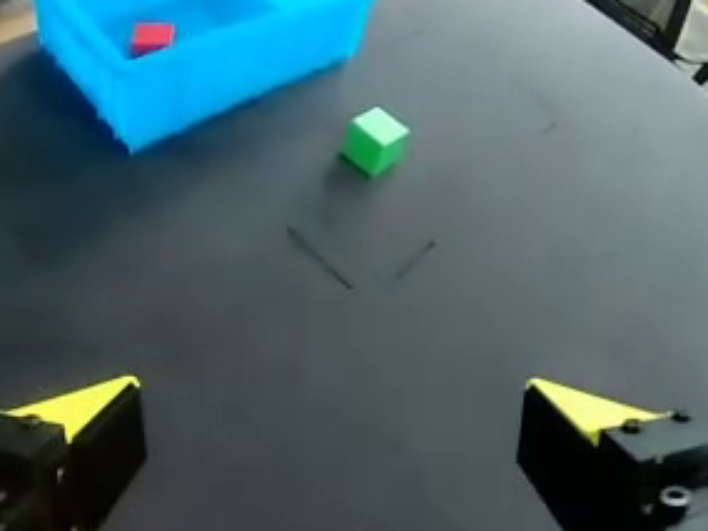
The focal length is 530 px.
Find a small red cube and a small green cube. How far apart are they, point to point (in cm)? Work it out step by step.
Small red cube: pixel (148, 36), depth ≈ 34.5 cm
Small green cube: pixel (375, 140), depth ≈ 33.3 cm
Offset in the image plane ≈ 17.6 cm
Depth offset = 34.5 − 33.3 = 1.2 cm
Distance = √(offset in the image plane² + depth offset²) = √(17.6² + 1.2²) = 17.6 cm
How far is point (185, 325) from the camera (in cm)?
25.2
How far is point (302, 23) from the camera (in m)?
0.355
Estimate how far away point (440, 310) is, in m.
0.291
